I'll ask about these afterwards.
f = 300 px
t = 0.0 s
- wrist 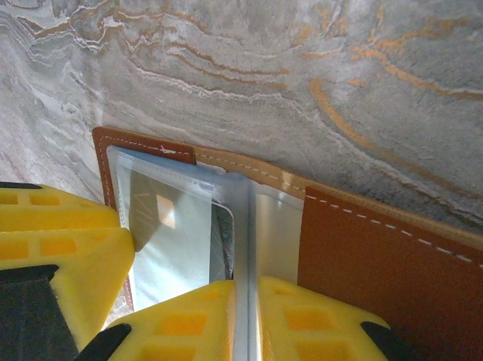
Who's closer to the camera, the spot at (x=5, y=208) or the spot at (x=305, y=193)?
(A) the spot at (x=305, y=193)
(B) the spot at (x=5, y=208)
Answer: (A)
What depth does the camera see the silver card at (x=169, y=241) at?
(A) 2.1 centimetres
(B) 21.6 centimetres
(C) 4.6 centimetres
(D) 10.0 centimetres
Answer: (D)
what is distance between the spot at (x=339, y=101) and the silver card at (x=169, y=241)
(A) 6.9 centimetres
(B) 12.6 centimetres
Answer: (A)
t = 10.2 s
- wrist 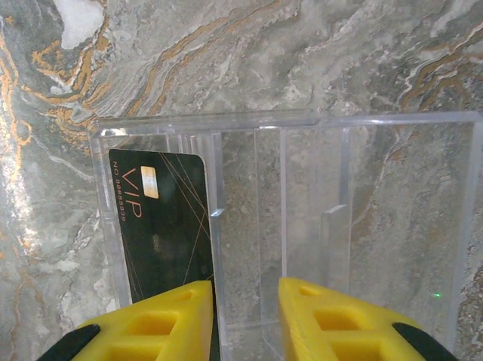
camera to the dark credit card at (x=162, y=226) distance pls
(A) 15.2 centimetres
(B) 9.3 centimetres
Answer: (B)
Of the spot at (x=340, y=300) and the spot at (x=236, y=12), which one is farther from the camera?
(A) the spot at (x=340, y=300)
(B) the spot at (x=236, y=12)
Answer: (B)
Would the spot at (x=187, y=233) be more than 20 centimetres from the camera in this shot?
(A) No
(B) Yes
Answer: (A)
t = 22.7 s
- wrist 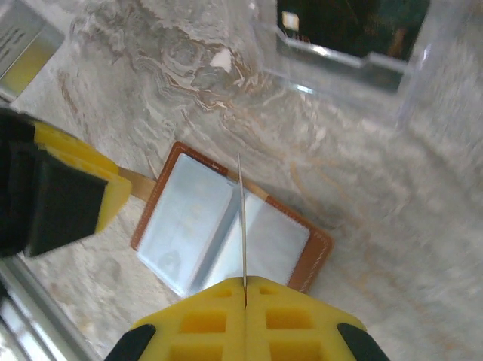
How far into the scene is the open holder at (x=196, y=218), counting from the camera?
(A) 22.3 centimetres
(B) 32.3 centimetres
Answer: (A)
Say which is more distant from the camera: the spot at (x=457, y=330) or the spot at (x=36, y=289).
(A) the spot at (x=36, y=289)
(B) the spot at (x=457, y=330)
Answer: (A)
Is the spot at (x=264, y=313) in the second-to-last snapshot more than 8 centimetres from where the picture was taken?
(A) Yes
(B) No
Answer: (A)
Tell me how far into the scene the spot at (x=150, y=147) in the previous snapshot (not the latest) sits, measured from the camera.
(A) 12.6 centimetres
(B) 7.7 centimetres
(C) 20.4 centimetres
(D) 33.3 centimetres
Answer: (A)
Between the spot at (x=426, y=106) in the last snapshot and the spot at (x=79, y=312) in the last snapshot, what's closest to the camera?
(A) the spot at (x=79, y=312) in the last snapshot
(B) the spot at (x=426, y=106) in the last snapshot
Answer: (B)
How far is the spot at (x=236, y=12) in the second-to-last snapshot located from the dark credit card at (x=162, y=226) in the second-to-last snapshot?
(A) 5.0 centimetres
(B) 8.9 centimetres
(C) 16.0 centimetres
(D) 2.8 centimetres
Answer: (B)
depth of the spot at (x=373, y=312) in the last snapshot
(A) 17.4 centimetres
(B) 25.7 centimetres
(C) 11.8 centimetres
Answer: (A)
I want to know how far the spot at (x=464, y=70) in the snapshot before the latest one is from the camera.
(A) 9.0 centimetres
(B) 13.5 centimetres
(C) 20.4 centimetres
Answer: (B)
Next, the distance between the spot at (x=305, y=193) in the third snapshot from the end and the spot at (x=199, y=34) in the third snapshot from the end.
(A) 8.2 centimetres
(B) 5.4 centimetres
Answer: (B)
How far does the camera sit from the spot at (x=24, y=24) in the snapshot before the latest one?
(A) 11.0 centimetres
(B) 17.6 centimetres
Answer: (A)
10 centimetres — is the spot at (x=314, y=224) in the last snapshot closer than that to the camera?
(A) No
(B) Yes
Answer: (A)
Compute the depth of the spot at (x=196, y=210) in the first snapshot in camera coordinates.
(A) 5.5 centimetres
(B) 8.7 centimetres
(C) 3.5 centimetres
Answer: (B)
